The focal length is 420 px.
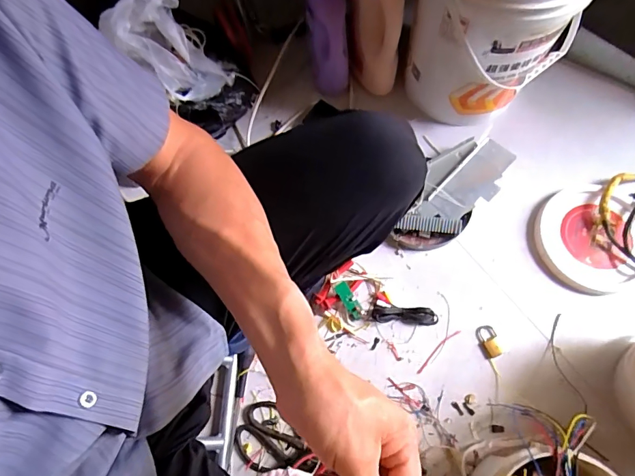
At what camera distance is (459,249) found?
0.864 meters

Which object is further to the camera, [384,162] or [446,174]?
[446,174]

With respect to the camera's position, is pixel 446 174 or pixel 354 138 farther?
pixel 446 174

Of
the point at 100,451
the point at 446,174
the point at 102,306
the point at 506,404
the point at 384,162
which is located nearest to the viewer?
the point at 102,306

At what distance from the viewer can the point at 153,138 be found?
0.332 meters

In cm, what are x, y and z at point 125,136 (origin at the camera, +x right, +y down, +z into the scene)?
(-13.8, -7.3, 30.5)

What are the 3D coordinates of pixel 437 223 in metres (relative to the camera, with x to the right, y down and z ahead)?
(0.246, -0.030, 0.871)

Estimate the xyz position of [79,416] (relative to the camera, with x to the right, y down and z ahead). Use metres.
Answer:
(-0.164, 0.123, 0.290)

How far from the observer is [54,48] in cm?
24.6

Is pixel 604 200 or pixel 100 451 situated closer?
pixel 100 451

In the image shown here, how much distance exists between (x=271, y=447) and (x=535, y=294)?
22.83 inches

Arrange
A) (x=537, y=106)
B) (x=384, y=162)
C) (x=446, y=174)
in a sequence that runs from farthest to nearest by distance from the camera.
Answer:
1. (x=537, y=106)
2. (x=446, y=174)
3. (x=384, y=162)

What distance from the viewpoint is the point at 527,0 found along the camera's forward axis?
645 millimetres

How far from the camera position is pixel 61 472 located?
1.026 ft

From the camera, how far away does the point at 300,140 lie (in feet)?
1.441

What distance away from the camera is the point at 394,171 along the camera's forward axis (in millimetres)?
407

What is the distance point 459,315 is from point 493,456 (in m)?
0.247

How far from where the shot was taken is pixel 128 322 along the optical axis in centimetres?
31.7

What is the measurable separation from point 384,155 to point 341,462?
0.269 meters

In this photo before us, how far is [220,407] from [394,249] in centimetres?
45.2

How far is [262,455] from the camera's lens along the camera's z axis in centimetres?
74.5

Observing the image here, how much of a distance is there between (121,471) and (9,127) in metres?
0.292

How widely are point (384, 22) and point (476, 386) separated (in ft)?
2.408
